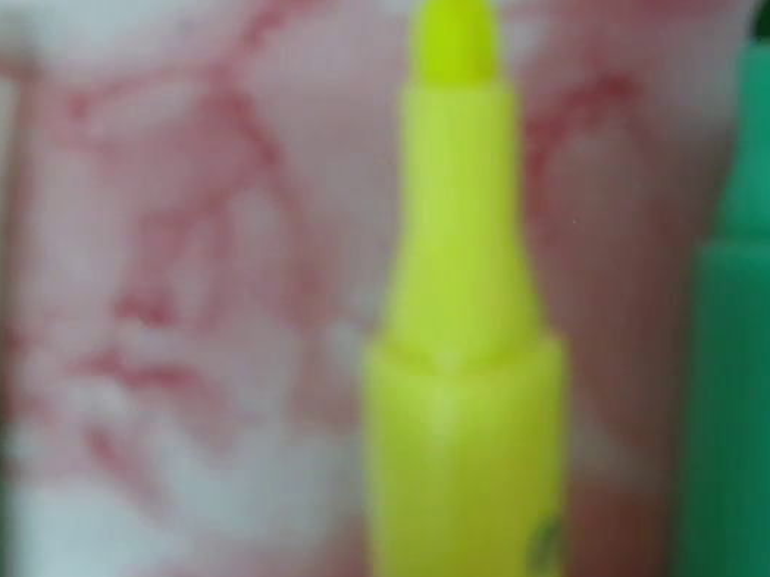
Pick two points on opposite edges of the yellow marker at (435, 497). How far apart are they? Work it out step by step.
Physical size: about 1.4 cm
Edge pixels: (368, 496), (559, 500)
Apparent size = sqrt((559 - 368)^2 + (500 - 496)^2) = 191 px
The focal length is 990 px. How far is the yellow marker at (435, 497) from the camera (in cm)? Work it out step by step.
Depth = focal length * physical size / apparent size = 990 * 1.4 / 191 = 7.3 cm
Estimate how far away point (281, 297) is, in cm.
10.2
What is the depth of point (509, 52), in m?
0.102
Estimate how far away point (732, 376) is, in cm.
8.9
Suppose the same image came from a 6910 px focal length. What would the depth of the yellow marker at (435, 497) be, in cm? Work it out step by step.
Depth = focal length * physical size / apparent size = 6910 * 1.4 / 191 = 50.6 cm
